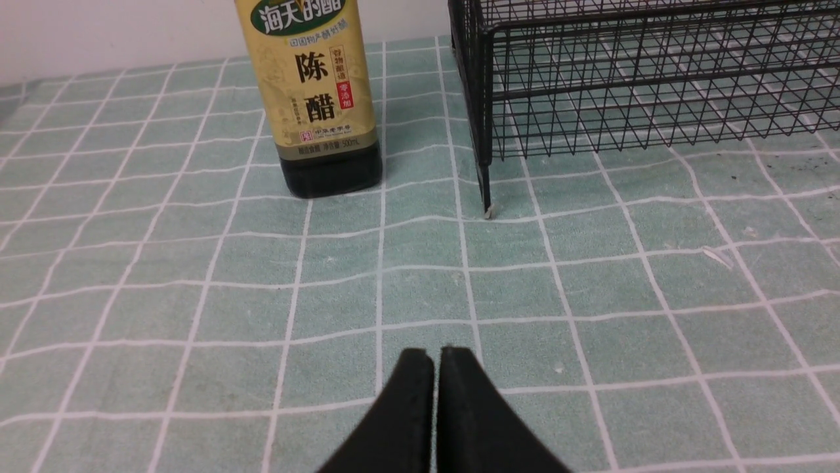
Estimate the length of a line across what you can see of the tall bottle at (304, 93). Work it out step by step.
Actual size ≈ 6.3 cm
Opposite edges: (263, 100), (370, 84)
Apparent size = √((370 − 263)² + (100 − 84)²) = 108 px
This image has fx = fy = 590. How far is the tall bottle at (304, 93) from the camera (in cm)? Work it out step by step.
Distance from the camera = focal length × actual size / apparent size = 590 × 6.3 / 108 = 34.4 cm
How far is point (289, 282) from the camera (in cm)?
33.1
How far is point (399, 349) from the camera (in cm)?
29.1
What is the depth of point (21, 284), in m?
0.34
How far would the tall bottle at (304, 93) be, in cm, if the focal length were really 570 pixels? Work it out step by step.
Distance from the camera = focal length × actual size / apparent size = 570 × 6.3 / 108 = 33.2 cm
